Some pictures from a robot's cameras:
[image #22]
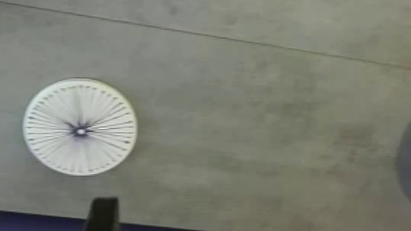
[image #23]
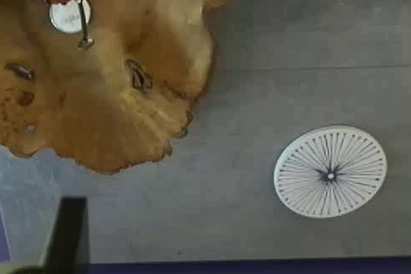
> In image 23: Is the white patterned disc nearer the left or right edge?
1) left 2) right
2)
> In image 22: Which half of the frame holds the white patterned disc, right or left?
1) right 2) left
2)
